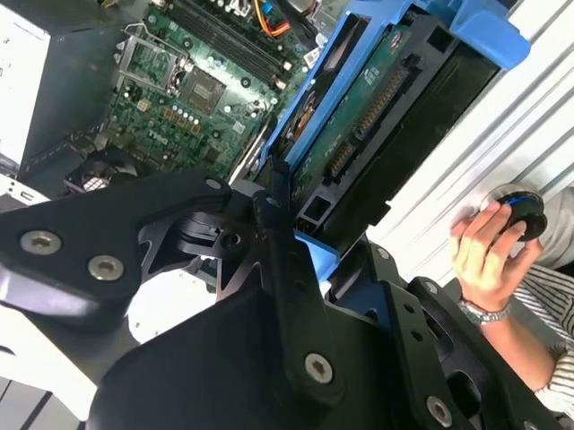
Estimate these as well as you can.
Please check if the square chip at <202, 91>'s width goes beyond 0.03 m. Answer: yes
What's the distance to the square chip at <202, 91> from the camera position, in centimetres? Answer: 41.7 cm
